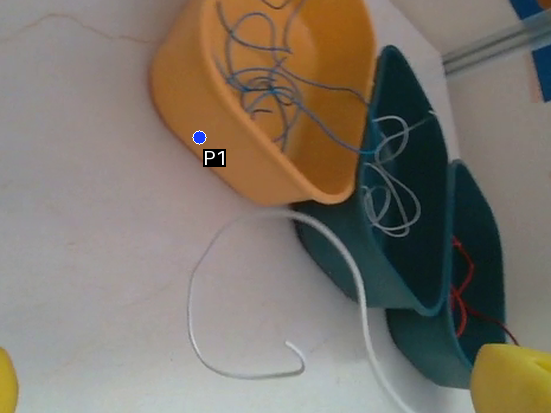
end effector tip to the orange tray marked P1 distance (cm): 20.8
